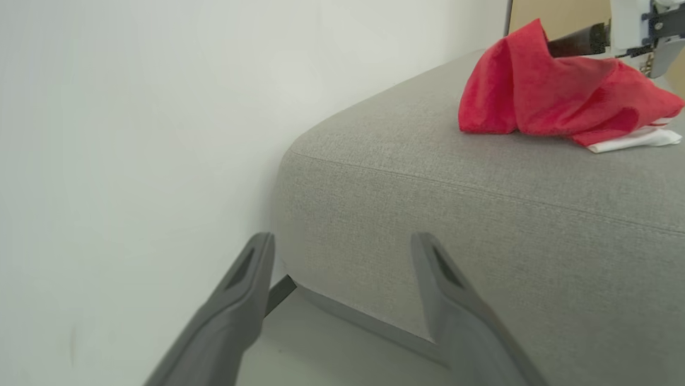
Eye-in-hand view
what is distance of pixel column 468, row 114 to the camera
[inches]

roughly 14.3 in

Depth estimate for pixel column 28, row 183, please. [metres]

roughly 0.303 m

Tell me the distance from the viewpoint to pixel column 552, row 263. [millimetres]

roughly 299 mm

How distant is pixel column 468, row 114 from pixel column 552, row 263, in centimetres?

roughly 16.7 cm

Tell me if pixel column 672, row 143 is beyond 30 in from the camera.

no

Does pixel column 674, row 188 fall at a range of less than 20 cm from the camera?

no

